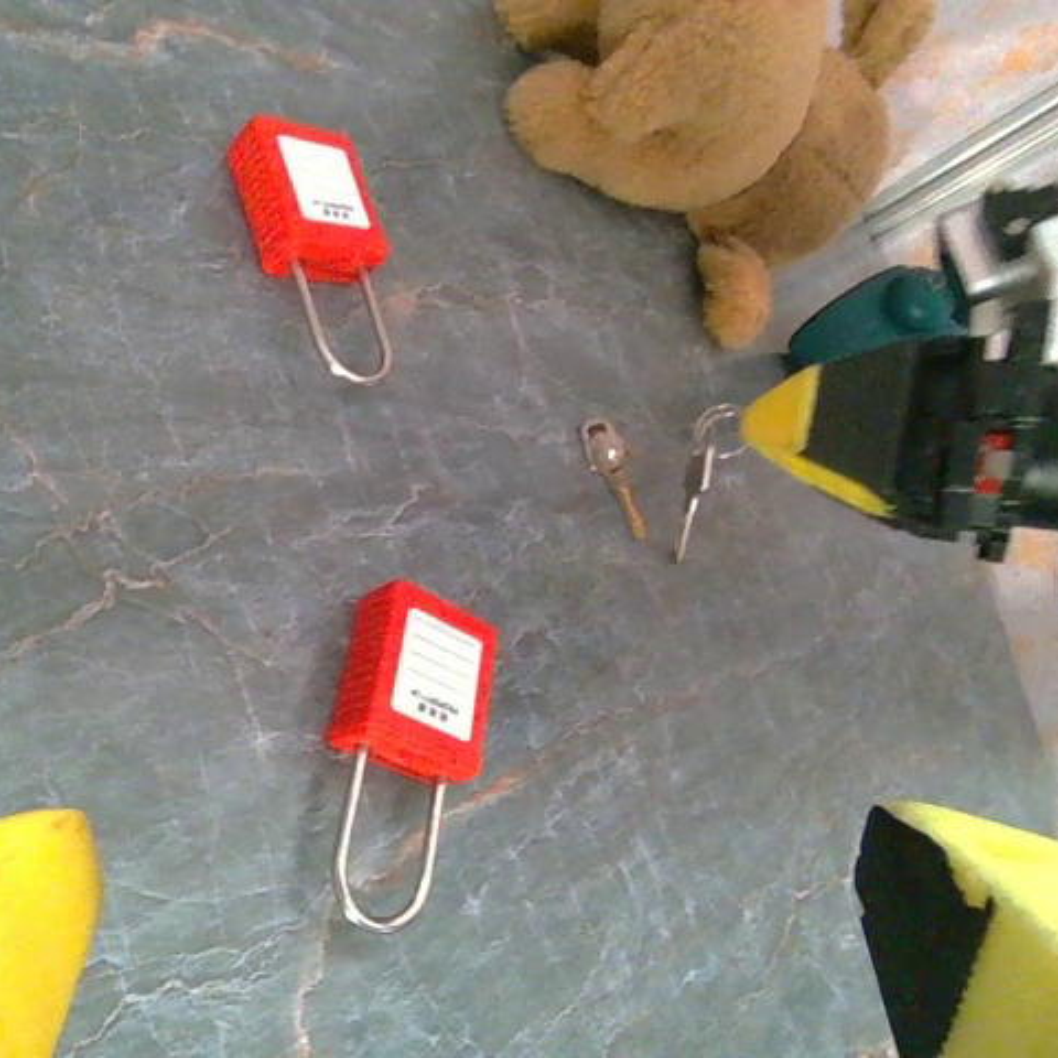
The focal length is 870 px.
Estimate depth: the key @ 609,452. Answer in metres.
0.36 metres

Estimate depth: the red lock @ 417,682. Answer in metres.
0.23 metres

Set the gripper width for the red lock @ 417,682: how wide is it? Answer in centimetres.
4 centimetres

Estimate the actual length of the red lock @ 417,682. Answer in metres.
0.09 metres

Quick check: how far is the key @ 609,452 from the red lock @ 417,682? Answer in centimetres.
16 centimetres

